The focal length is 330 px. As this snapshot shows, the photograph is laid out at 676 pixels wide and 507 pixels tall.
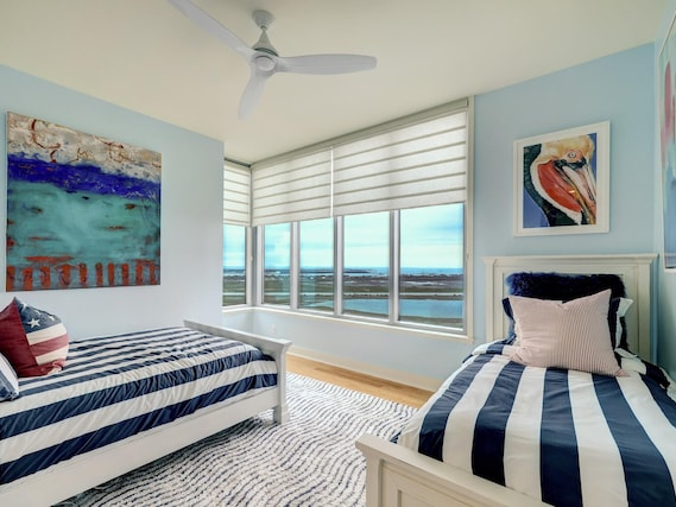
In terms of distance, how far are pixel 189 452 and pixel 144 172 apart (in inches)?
95.5

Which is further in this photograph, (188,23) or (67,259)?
(67,259)

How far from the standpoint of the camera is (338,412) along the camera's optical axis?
254cm

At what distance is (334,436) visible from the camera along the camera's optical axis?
2209 mm

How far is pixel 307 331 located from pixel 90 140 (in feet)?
9.20

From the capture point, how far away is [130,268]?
2947 millimetres

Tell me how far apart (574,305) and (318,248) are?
2.74 m

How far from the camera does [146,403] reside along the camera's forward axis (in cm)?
173

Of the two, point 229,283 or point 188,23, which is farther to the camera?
point 229,283

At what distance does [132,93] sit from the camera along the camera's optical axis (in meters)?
2.66

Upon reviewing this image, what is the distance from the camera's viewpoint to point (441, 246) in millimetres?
3076

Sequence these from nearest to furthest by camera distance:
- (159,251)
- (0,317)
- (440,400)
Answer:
(440,400), (0,317), (159,251)

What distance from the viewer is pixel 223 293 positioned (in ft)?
14.1

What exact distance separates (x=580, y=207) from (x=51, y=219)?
3892 millimetres

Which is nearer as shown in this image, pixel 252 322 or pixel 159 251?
pixel 159 251

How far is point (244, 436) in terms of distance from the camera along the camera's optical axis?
2188 millimetres

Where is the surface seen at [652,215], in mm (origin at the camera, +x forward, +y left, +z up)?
(2088, -1970, 238)

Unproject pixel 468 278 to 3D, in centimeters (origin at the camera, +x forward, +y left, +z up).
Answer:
(276, -109, -21)

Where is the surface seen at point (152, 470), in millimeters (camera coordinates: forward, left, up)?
(1815, 1040, -1217)

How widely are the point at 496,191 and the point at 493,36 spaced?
3.57 feet

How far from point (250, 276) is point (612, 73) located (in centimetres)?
416

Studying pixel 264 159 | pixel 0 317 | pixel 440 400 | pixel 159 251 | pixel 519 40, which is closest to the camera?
pixel 440 400

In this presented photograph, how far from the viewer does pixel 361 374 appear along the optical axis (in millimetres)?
3374
